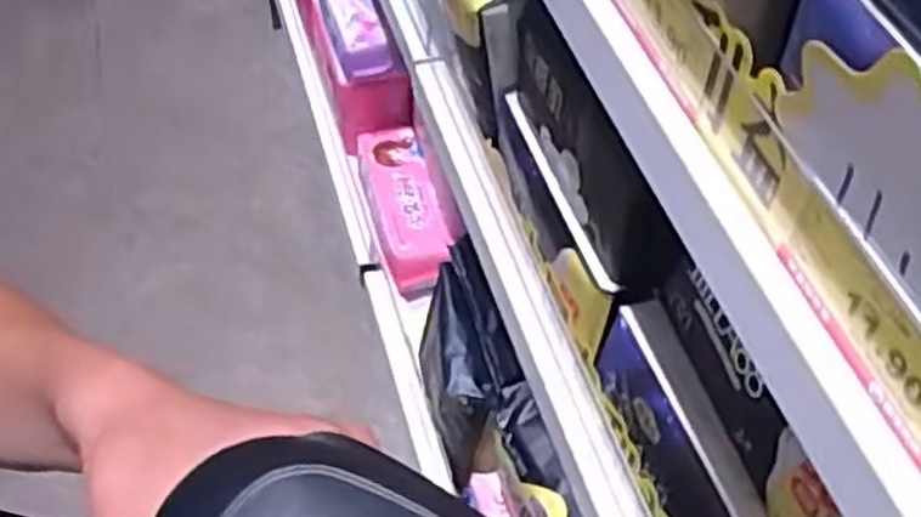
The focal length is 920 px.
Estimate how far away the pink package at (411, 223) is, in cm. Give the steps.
Edge pixels: (372, 132), (430, 290)
Real size ≈ 17.7 cm
Size in pixels = √((430 − 372)² + (290 − 132)²) = 168 px
Distance from the camera = focal length × real size / size in pixels = 920 × 17.7 / 168 = 96.9 cm
